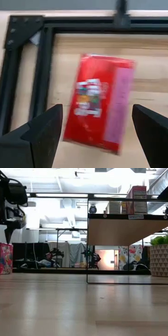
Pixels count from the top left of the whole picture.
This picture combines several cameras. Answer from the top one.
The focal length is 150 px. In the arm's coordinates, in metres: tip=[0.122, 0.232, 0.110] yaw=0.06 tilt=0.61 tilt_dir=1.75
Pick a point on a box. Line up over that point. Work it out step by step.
Box: at (100, 102)
Spot straight below the gripper: (99, 113)
Offset right in the picture ≈ 0.000 m
Offset up in the picture ≈ 0.008 m
Picture right, in the arm's axes = (cos(yaw), sin(yaw)) = (cos(0.06), sin(0.06)) = (0.998, 0.060)
Picture up, in the arm's axes = (-sin(yaw), cos(yaw)) = (-0.060, 0.998)
Move = offset right × picture right + offset up × picture up = 0.000 × (0.998, 0.060) + 0.008 × (-0.060, 0.998) = (0.000, 0.008) m
New position = tip + move = (0.122, 0.232) + (0.000, 0.008) = (0.122, 0.240) m
Length of the move = √(0.000² + 0.008²) = 0.008 m
Lined up before the move (within 0.02 m)? 0.008 < 0.02, so yes
